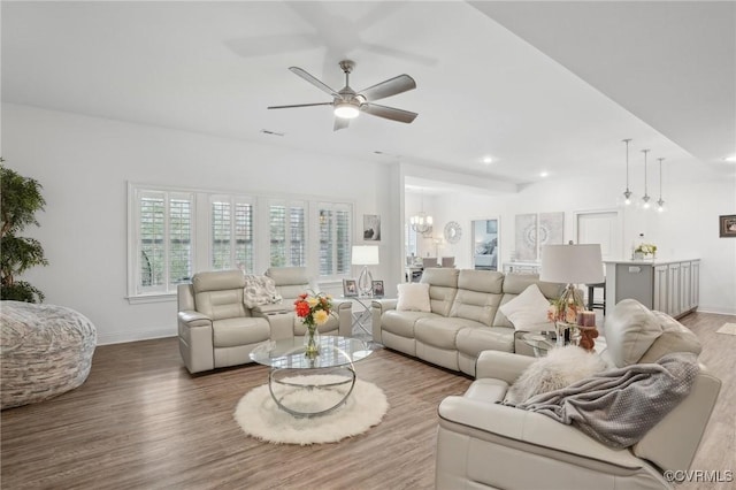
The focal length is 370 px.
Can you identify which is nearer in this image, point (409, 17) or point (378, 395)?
point (409, 17)

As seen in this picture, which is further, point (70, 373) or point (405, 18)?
point (70, 373)

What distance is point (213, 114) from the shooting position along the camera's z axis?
469cm

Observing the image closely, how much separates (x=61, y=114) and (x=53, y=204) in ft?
3.68

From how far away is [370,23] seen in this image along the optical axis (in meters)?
2.69

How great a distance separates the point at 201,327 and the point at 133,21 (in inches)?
106

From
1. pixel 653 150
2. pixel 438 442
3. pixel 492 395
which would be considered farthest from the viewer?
pixel 653 150

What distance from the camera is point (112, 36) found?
291 centimetres

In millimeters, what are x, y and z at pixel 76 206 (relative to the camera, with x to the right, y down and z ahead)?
(-3686, -487, 4738)

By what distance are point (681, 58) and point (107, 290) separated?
6.29m

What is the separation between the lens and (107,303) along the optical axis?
4.92 metres

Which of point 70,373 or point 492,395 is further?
point 70,373

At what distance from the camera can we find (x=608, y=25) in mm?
2125

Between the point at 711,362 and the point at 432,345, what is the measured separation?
3.09m

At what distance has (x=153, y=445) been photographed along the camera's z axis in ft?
8.14

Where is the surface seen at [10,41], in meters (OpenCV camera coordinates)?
(-2.86, -1.63, 3.00)

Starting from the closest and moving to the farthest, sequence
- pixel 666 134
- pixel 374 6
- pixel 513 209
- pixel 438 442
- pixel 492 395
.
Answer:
1. pixel 438 442
2. pixel 492 395
3. pixel 374 6
4. pixel 666 134
5. pixel 513 209

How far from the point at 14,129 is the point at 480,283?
225 inches

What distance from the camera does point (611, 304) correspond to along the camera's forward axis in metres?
6.07

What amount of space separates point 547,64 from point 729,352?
4.20 meters

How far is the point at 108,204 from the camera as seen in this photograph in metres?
4.94

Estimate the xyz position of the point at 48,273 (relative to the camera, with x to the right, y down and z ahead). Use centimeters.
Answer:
(-388, 34, 456)

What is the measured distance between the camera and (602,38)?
88.9 inches
